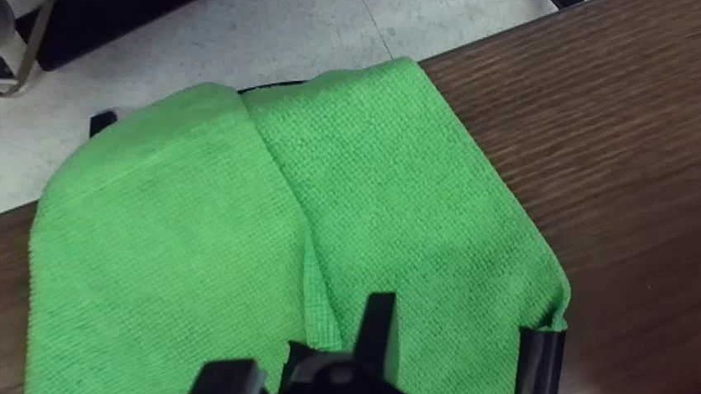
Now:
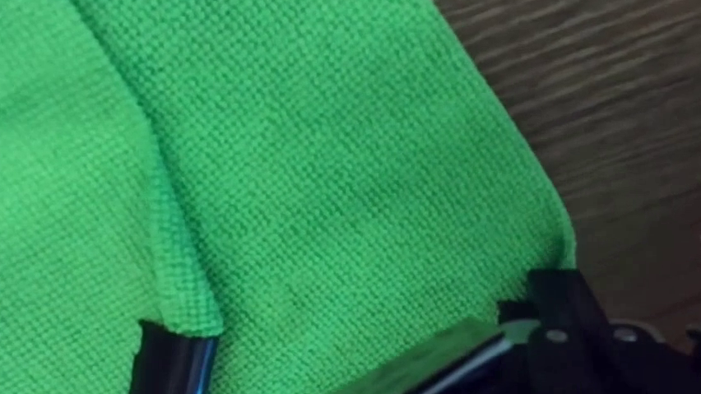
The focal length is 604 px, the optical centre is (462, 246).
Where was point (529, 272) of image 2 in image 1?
[537, 307]
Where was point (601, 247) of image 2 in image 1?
[582, 292]
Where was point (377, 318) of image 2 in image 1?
[437, 340]
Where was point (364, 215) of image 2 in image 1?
[430, 273]
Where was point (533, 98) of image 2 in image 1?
[536, 199]
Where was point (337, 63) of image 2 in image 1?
[416, 181]
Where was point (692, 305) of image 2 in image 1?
[645, 330]
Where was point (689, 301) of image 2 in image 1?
[642, 327]
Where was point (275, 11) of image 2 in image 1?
[381, 152]
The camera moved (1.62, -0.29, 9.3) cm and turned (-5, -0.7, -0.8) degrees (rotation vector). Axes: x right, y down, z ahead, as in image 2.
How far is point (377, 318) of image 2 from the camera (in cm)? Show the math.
In image 1: (437, 340)
Lens distortion: small
Corrected for the turn = (437, 340) rotated by (5, 0.7, 0.8) degrees = (444, 286)
Shift in x = 444 − 377 = 67 px
Pixels from centre = 444 − 462 = -18 px
Depth = (focal length × move right − pixels from centre × move ahead) / shift = (604 × 1.62 − (-18) × 9.3) / 67 = (978.48 − (-167.4)) / 67 = 1145.88 / 67 = 17.1 cm
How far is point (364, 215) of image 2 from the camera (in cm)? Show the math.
In image 1: (430, 273)
Lens distortion: small
Corrected for the turn = (430, 273) rotated by (5, 0.7, 0.8) degrees = (437, 220)
Shift in x = 437 − 364 = 73 px
Pixels from centre = 437 − 462 = -25 px
Depth = (focal length × move right − pixels from centre × move ahead) / shift = (604 × 1.62 − (-25) × 9.3) / 73 = (978.48 − (-232.5)) / 73 = 1210.98 / 73 = 16.6 cm
